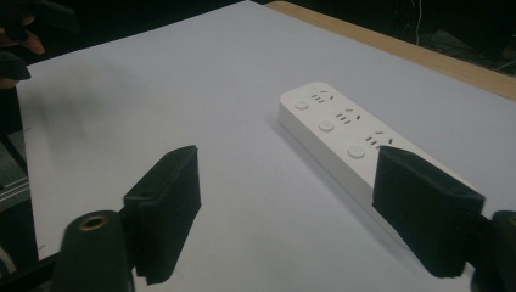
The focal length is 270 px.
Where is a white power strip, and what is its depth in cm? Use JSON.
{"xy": [337, 130], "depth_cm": 25.8}
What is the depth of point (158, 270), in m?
0.070
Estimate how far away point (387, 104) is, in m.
0.332
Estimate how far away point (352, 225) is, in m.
0.222
